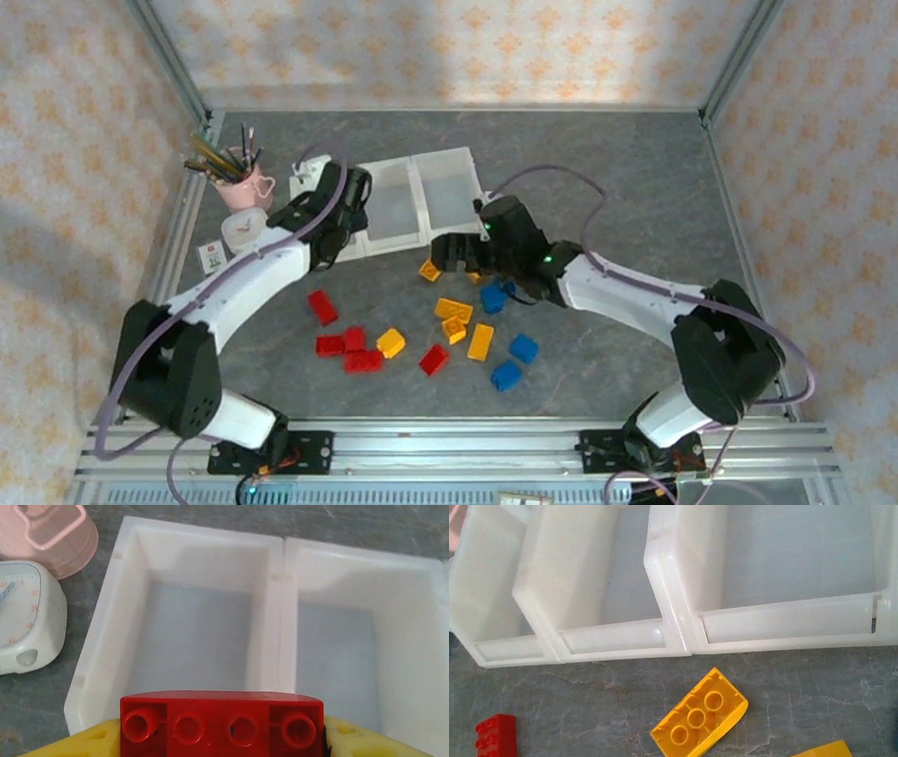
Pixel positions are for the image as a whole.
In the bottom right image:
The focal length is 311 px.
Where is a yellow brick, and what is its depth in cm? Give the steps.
Pixel: (699, 717)
Endpoints: (665, 756), (734, 686)
Size in the image = √((734 − 665)² + (756 − 686)²) = 98 px
Real size ≈ 6.3 cm
Distance from the camera = focal length × real size ÷ size in the image = 311 × 6.3 ÷ 98 = 20.0 cm
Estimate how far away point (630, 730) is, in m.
0.25
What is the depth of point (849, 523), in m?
0.21
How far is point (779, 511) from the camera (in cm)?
23.2
